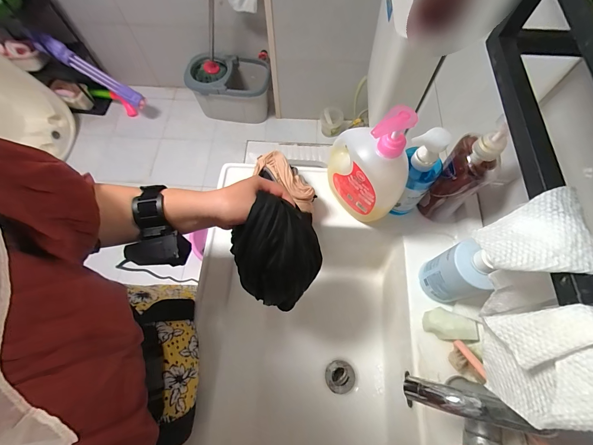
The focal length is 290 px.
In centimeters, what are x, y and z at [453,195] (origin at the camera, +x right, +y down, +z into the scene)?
(25.4, -4.4, 46.8)

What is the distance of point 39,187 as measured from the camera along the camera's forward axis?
0.26 m

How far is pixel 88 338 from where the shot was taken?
0.23m

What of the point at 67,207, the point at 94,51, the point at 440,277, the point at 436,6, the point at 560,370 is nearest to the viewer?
the point at 560,370

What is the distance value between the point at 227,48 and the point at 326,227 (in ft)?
4.49

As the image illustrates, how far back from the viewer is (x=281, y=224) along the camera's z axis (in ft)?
1.20

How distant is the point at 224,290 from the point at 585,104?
0.58 m

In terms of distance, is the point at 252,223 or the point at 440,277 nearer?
the point at 252,223

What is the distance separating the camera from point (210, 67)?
1.47 meters

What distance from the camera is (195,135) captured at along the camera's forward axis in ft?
5.34

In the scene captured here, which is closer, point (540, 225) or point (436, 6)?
point (540, 225)

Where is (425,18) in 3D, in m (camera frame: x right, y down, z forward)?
(0.296, -0.466, 0.661)

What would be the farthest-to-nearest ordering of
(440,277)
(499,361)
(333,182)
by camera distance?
1. (333,182)
2. (440,277)
3. (499,361)

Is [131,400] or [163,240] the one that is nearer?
[131,400]

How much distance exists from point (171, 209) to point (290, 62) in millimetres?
1343

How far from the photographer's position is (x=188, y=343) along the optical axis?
1.393 feet

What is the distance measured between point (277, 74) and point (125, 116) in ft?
2.97

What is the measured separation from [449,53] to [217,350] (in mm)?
819

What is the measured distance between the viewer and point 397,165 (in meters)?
0.42

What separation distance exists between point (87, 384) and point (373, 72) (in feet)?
3.41

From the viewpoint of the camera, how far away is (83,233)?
1.017 ft

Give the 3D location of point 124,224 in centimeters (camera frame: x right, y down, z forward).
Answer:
(-21.0, 0.3, 35.3)

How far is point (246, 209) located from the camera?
355mm
